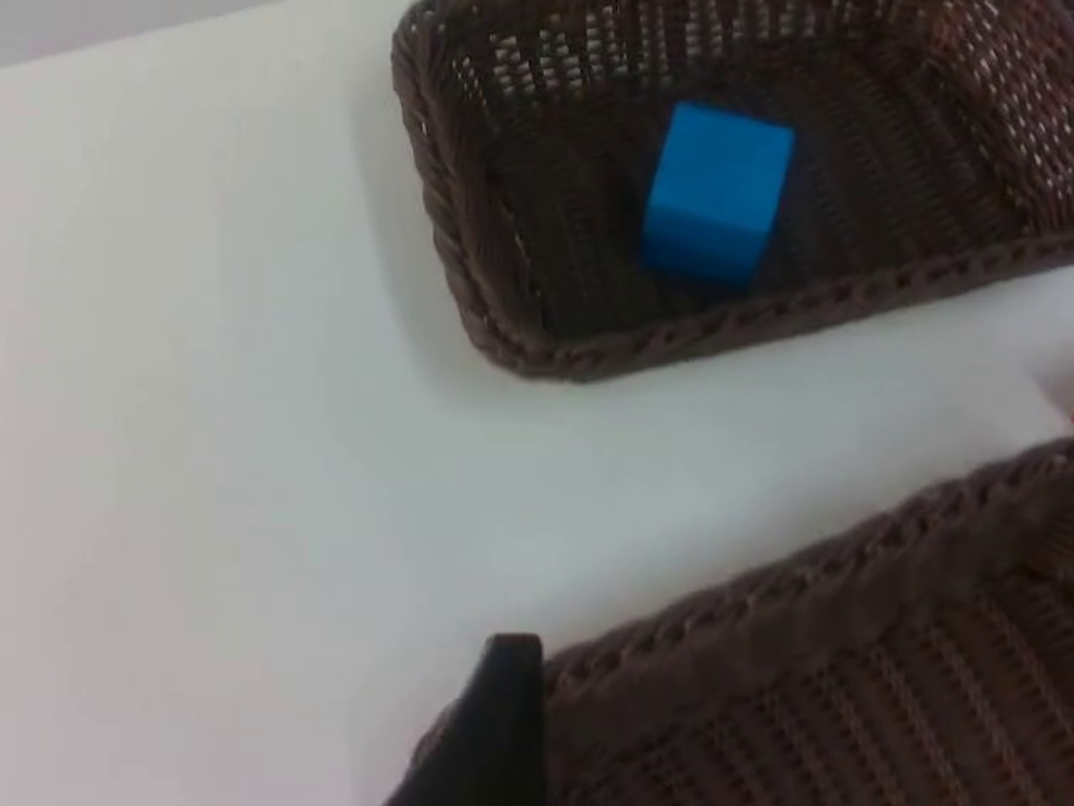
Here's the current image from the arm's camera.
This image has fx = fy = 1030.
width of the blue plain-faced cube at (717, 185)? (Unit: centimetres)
About 4.9 centimetres.
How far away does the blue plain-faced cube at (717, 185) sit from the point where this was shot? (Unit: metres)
0.408 metres, roughly.
